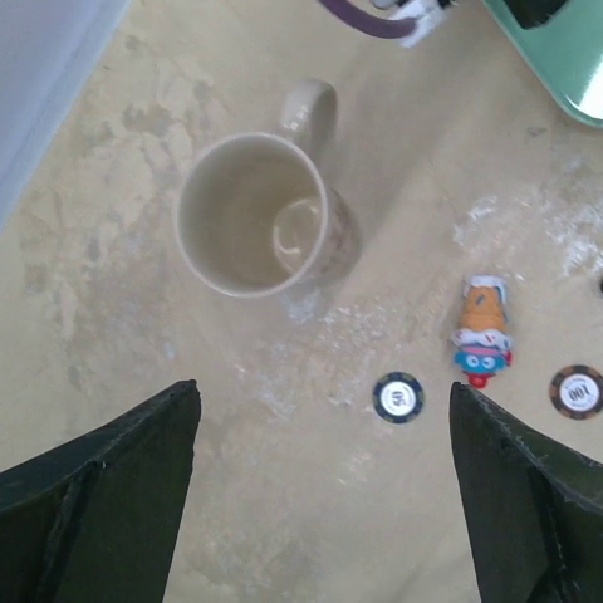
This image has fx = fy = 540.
- Suppose you stand behind the camera facing the same way. Which shoulder, right or left, is the blue poker chip seen at column 397, row 388 farther from?
= left
- If the image were mirrored left-to-right, which side would the cream mug be on relative to the blue poker chip seen at column 397, row 388, left or right?
= right
